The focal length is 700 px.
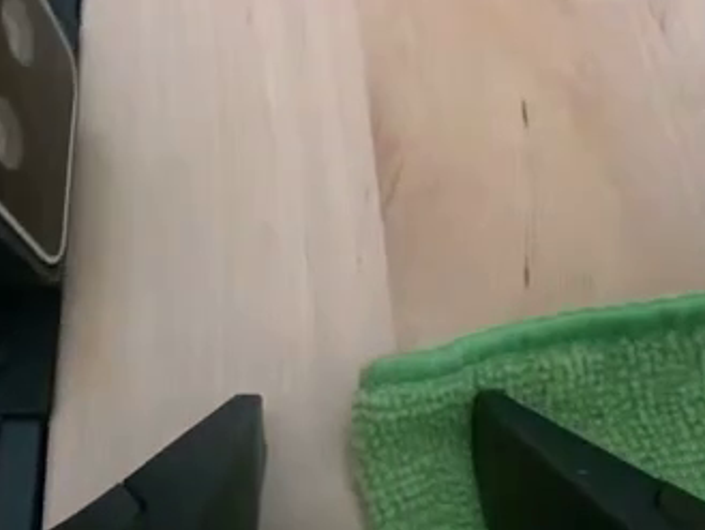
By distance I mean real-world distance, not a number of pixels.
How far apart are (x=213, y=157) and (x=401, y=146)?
0.034 metres

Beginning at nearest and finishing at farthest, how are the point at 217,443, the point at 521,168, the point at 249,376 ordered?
the point at 217,443 → the point at 249,376 → the point at 521,168

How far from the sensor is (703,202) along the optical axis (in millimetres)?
130

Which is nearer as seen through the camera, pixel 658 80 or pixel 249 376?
pixel 249 376

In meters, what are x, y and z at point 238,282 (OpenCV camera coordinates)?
(-0.019, 0.003, 0.115)

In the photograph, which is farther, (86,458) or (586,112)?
(586,112)

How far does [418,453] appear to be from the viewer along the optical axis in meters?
0.106

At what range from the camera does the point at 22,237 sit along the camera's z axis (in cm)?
9.7

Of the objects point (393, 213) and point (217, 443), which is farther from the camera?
point (393, 213)

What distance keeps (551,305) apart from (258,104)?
64mm

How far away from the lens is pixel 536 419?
0.318 ft

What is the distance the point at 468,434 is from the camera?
0.353ft

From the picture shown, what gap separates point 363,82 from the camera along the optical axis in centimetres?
13.5

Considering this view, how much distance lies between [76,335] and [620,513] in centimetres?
8.3

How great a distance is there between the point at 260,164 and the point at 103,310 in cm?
3.8

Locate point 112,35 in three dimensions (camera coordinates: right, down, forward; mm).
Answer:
(-46, -44, 134)

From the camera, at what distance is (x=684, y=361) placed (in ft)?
0.364

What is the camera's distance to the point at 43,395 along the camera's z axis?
103 mm

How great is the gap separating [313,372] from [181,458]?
0.115 feet

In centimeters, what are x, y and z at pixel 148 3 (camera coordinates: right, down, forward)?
(-4.0, -5.2, 13.8)

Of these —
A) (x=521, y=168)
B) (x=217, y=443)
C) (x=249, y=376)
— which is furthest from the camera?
(x=521, y=168)

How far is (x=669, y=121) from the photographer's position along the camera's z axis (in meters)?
0.137

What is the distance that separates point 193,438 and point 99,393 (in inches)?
1.12
